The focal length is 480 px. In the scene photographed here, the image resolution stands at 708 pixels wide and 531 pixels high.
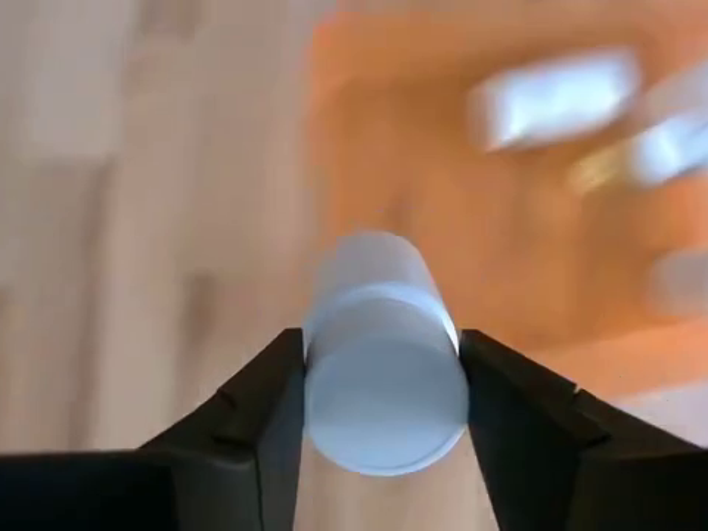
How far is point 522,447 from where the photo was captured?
2.95 inches

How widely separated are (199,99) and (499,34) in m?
0.166

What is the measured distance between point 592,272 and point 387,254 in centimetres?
19.9

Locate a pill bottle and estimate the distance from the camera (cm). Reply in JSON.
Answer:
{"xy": [382, 363], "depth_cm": 9.0}

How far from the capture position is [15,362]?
23.1 centimetres

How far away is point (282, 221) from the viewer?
249 mm

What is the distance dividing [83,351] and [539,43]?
0.292 meters

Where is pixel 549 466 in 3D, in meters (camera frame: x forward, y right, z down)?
(0.067, 0.027, 0.028)

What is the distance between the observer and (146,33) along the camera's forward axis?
23.9 centimetres

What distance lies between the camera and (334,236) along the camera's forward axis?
252 mm

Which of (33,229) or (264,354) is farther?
(33,229)

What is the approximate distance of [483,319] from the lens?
0.265 metres

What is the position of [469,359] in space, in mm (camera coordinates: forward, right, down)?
(94, 23, 18)

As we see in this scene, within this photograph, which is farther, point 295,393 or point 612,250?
point 612,250

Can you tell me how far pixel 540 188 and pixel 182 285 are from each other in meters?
0.200

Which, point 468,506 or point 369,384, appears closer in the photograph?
point 369,384

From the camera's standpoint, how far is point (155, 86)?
24.0 cm

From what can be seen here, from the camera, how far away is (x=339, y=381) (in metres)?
0.090
